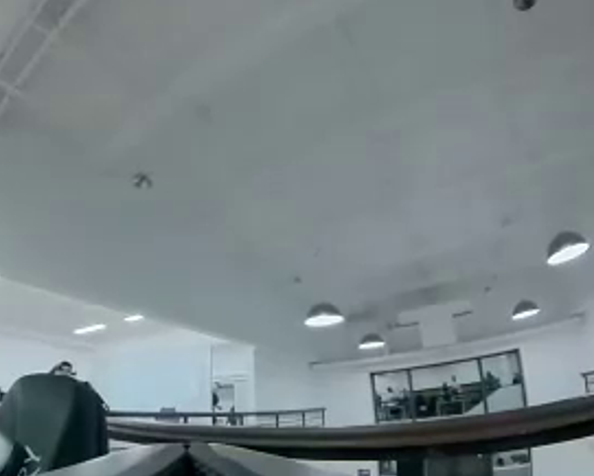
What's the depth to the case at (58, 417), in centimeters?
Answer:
12.4 centimeters.
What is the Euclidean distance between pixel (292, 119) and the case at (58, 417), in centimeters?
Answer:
344.4 centimeters.
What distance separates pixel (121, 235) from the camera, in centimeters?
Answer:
359.8 centimeters.
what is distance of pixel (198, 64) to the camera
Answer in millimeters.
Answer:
2603 millimeters.
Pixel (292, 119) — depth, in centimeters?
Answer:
332.4 centimeters.
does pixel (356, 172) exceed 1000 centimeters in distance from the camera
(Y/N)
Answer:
N.
